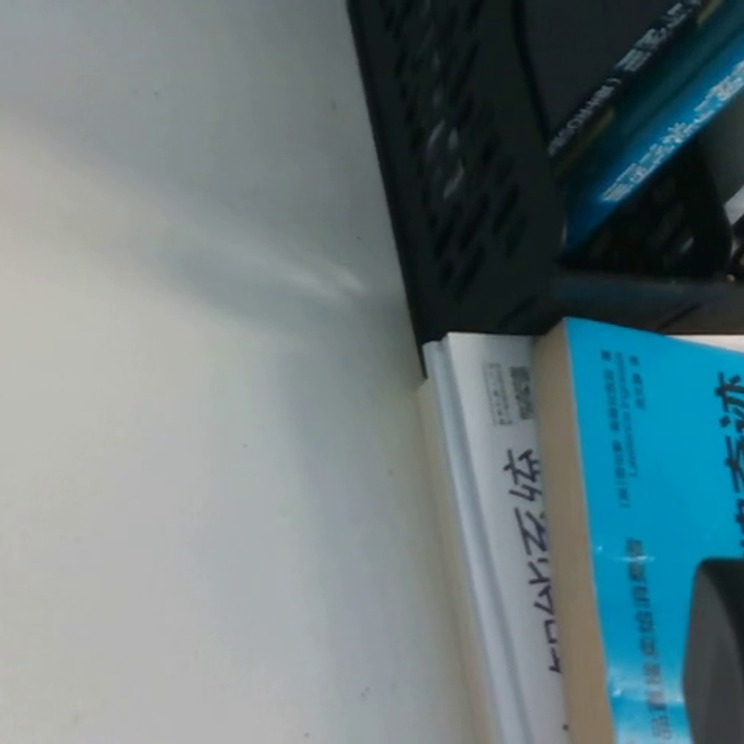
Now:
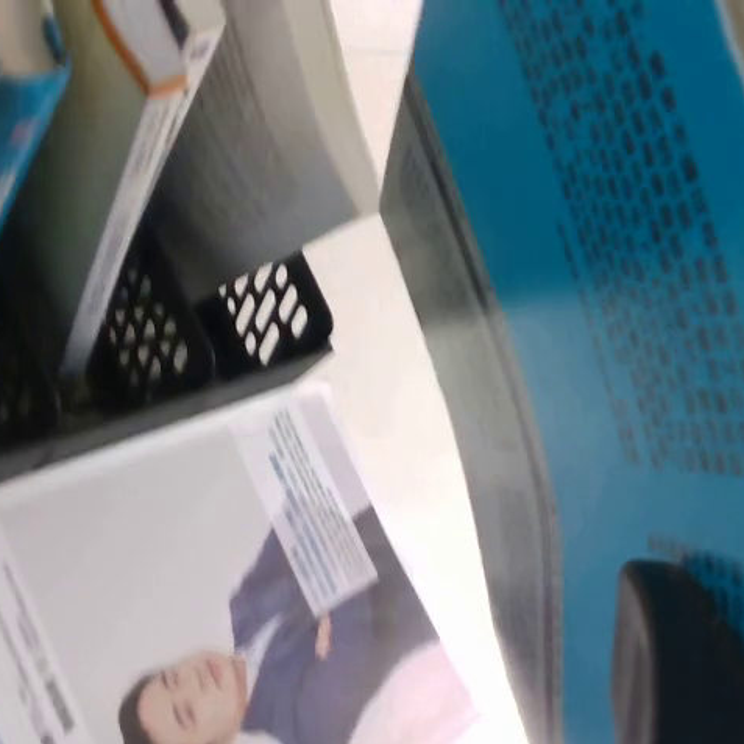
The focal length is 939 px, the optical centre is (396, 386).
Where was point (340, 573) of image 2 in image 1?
out of view
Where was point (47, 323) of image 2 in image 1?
[723, 183]
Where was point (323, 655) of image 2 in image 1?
out of view
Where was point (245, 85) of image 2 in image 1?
out of view
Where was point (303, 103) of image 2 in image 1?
out of view
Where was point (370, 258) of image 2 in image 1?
out of view
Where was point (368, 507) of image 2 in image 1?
out of view
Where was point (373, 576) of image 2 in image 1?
out of view
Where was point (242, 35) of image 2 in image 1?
out of view
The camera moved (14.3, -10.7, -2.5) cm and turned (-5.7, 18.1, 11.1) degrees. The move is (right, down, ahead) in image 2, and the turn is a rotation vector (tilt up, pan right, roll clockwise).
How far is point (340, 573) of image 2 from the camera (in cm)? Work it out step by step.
Same point in image 1: out of view, so can't triangulate
Depth ~ 53.0 cm
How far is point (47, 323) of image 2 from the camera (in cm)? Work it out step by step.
Same point in image 1: (723, 183)
Lens distortion: small
Corrected for the turn = (723, 183) rotated by (5.7, -18.1, -11.1) degrees = (368, 65)
Shift in x = 368 - 47 = 321 px
Pixels from centre = 368 - 396 = -28 px
Depth = (focal length * move right - pixels from centre * move ahead) / shift = (939 * 14.3 - (-28) * (-2.5)) / 321 = (13427.7 - 70) / 321 = 13357.7 / 321 = 41.6 cm
